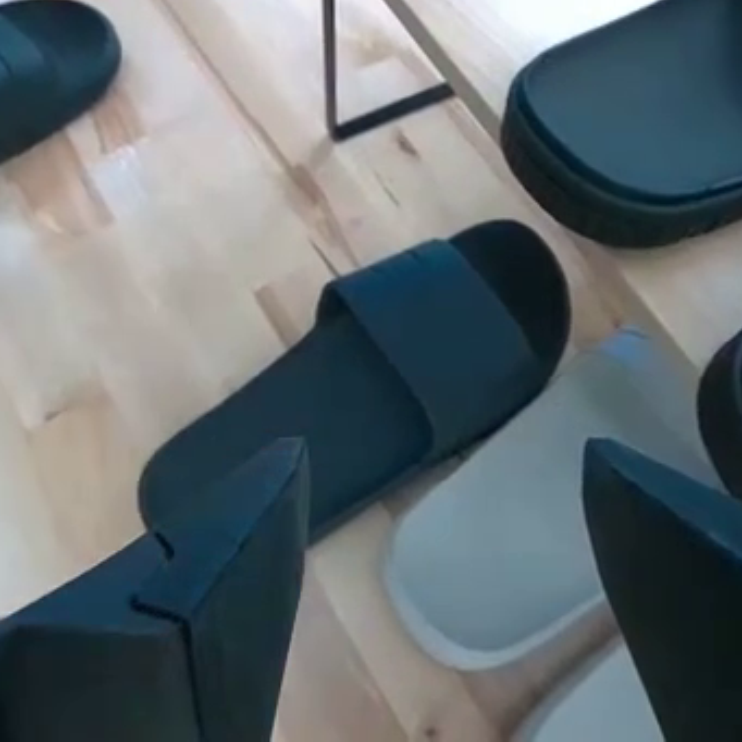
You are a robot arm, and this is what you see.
(1) To crop the light grey slide at column 540, row 536 out of the photo while keeping the black slide at column 360, row 394, which edge should you trim from: top or bottom?
Solution: Bottom
(2) One statement says the light grey slide at column 540, row 536 is right of the image centre; another says it is left. Which should be rejected, the second or the first?
Solution: The second
(3) Viewing this photo upside down, on which side of the black slide at column 360, row 394 does the light grey slide at column 540, row 536 appear: left or right?
Solution: Left
